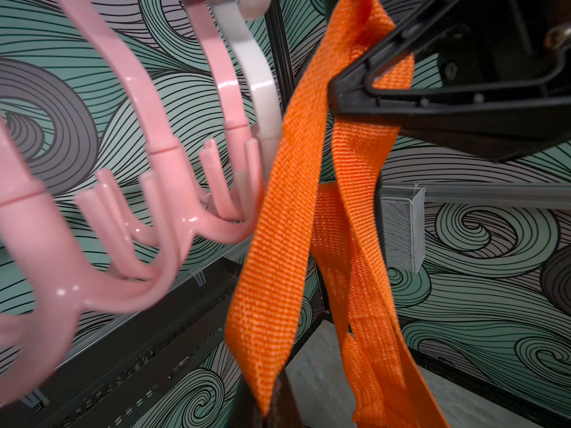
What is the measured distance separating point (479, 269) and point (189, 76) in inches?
27.34

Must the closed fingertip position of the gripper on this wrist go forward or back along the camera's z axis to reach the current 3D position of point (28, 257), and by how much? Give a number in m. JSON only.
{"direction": "back", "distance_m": 0.041}

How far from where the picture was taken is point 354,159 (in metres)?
0.111

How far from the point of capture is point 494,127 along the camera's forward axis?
0.303 ft

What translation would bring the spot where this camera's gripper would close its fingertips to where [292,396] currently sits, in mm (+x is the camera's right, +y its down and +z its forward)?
(11, -4, -27)

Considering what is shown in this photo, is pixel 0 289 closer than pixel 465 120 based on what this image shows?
No

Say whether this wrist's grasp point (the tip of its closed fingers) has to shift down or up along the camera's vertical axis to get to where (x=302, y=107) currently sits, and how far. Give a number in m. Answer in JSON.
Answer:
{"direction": "up", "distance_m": 0.088}

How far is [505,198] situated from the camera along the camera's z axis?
43.3cm

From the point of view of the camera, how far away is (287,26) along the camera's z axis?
0.584m

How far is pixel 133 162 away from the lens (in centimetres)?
40.4

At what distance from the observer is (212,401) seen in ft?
1.864

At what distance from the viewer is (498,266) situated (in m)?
0.506

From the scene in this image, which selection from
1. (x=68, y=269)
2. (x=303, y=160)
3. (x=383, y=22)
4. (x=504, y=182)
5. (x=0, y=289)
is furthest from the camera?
(x=504, y=182)

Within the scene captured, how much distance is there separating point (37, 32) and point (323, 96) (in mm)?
466

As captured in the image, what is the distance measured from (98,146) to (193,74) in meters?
0.228

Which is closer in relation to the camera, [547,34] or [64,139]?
[547,34]

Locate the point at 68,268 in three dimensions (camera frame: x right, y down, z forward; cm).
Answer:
(-5.8, 1.4, 5.8)

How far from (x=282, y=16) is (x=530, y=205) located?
23.83 inches

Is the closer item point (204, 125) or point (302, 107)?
point (302, 107)

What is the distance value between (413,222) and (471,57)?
0.412m

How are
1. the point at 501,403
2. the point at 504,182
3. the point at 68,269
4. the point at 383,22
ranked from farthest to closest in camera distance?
1. the point at 501,403
2. the point at 504,182
3. the point at 383,22
4. the point at 68,269

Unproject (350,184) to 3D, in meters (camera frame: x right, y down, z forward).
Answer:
(0.029, -0.012, 0.112)

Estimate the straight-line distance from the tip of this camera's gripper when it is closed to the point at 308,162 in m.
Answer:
0.071

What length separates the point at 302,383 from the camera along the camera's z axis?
0.635 metres

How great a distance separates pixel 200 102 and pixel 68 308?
50.6 cm

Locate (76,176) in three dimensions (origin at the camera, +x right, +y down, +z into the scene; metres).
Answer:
(-0.330, -0.056, 0.348)

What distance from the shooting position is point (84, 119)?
0.352 m
